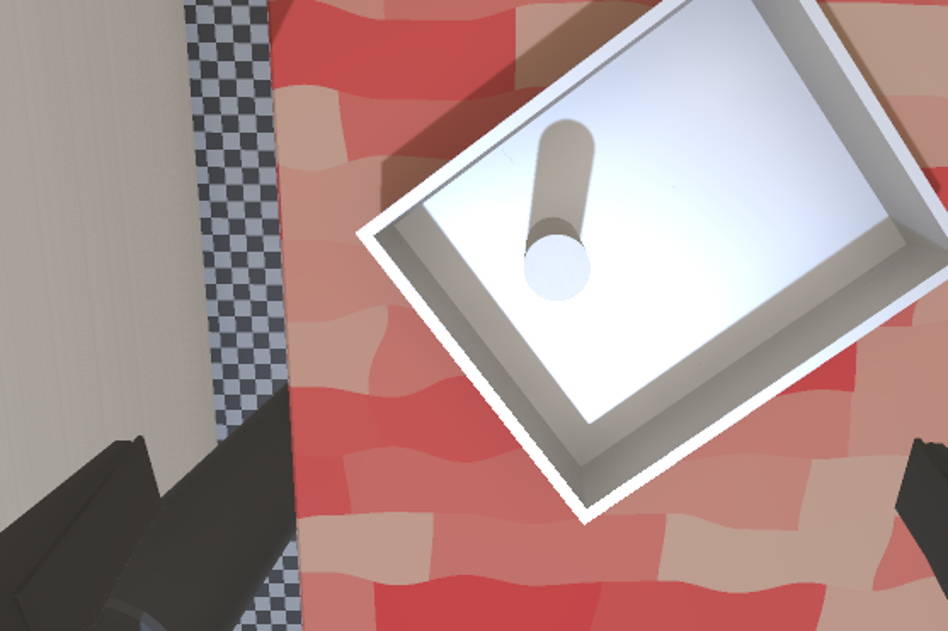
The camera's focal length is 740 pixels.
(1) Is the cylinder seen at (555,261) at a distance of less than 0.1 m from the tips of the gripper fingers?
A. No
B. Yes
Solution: A.
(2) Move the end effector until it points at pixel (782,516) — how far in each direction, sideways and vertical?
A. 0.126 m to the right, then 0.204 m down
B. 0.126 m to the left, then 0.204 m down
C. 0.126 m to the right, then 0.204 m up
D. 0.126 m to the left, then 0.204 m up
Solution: A.
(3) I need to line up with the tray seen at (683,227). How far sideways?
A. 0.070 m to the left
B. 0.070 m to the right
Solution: B.
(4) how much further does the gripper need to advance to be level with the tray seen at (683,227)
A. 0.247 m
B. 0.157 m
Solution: A.
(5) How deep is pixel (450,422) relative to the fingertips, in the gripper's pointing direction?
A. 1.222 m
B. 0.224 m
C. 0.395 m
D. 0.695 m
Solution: B.
